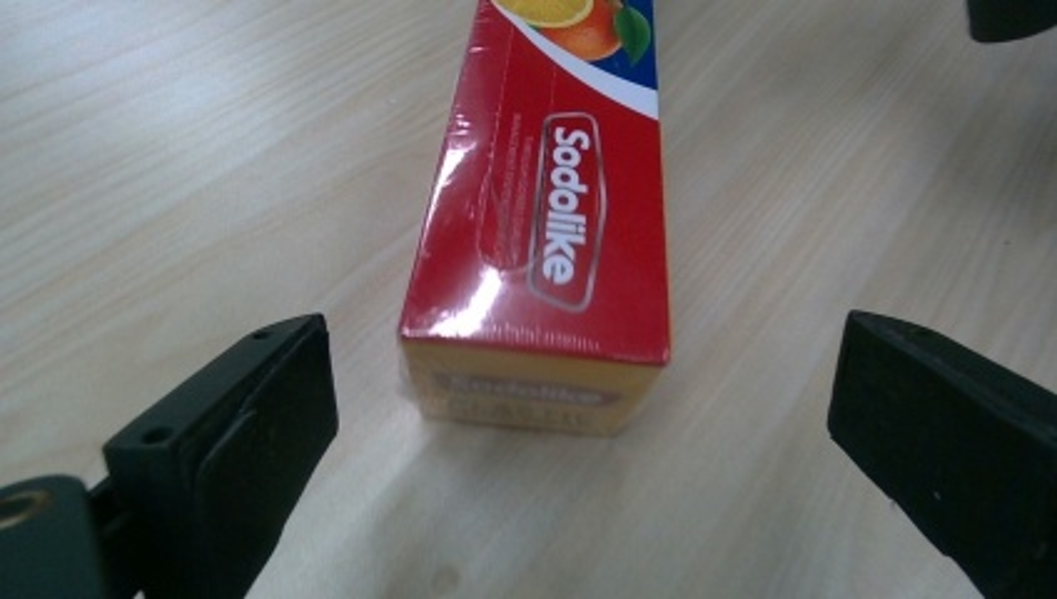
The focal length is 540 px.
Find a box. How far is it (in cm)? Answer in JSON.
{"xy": [537, 335], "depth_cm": 10.3}
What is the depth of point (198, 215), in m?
0.170
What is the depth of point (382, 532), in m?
0.130
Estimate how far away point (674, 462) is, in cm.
14.5
